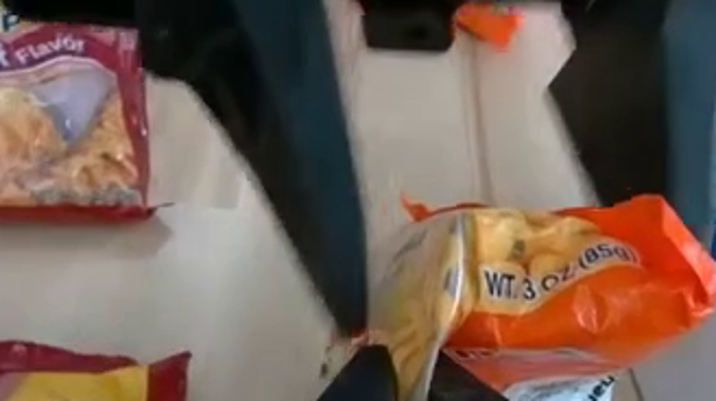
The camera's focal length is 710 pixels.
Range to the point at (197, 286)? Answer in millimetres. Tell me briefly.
The point at (197, 286) appears at a camera distance of 236 mm.
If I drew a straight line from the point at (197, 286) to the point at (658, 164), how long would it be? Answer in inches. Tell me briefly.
Measured point to point, the point at (197, 286) and the point at (658, 164) are 6.1 in apart.
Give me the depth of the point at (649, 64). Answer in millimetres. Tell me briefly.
The z-distance from the camera to the point at (649, 64) is 140 mm.
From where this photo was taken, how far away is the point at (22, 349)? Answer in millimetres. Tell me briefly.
From the viewpoint of this photo, the point at (22, 349) is 191 mm away.
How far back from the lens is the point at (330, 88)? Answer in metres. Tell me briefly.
In this image, the depth of the point at (330, 88) is roughly 0.115 m.
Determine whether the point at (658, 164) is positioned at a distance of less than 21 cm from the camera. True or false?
True
